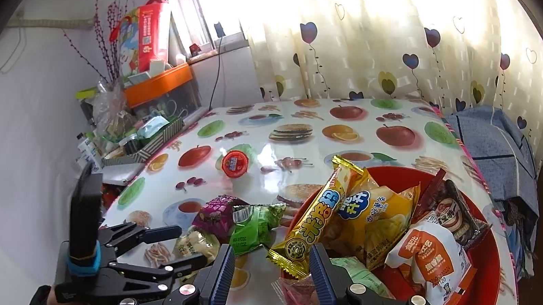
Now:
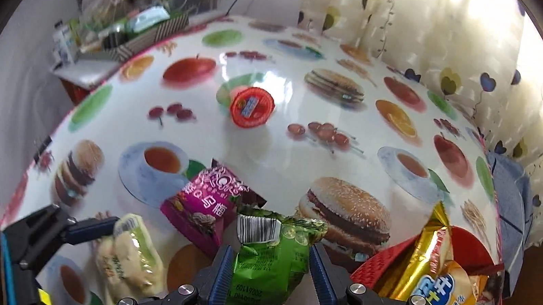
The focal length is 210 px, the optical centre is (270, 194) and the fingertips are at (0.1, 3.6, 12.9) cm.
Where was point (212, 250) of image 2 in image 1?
[222, 232]
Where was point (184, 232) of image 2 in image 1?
[207, 229]
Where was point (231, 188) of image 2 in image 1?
[227, 199]
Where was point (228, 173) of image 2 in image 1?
[226, 196]
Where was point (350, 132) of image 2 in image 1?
[302, 156]
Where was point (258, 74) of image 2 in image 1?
[239, 145]
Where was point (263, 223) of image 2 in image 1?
[245, 210]
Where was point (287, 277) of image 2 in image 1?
[257, 226]
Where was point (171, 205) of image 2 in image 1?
[197, 219]
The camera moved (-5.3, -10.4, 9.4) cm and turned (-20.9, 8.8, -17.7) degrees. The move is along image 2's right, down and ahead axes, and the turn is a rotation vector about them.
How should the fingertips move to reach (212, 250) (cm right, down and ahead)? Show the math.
Same point in image 1: (222, 232)
Lens distortion: small
Corrected for the turn = (222, 232) rotated by (20.9, -8.8, 17.7) degrees = (188, 133)
Parallax in y = 133 - 250 = -117 px
Pixels from centre = 133 - 194 = -61 px
Depth = (focal length * move down - pixels from centre * move ahead) / parallax = (210 * (-10.4) - (-61) * 9.4) / (-117) = (-2184 - (-573.4)) / (-117) = -1610.6 / (-117) = 13.8 cm
Right of the camera: about -4.0 cm
Down from the camera: about 3.8 cm
Offset = (right, down, depth) - fingertips = (-4.0, 3.8, 13.8) - (0.1, 3.6, 12.9) = (-4.1, 0.2, 0.9) cm
Between the fingers? maybe
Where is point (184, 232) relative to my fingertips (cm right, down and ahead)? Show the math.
Same point in image 1: (207, 229)
Lens distortion: small
Corrected for the turn = (207, 229) rotated by (20.9, -8.8, 17.7) degrees = (172, 124)
Parallax in y = 124 - 232 = -108 px
Pixels from centre = 124 - 194 = -70 px
Depth = (focal length * move down - pixels from centre * move ahead) / parallax = (210 * (-10.4) - (-70) * 9.4) / (-108) = (-2184 - (-658)) / (-108) = -1526 / (-108) = 14.1 cm
Right of the camera: about -6.2 cm
Down from the camera: about 2.7 cm
Offset = (right, down, depth) - fingertips = (-6.2, 2.7, 14.1) - (0.1, 3.6, 12.9) = (-6.3, -0.9, 1.2) cm
Between the fingers? no
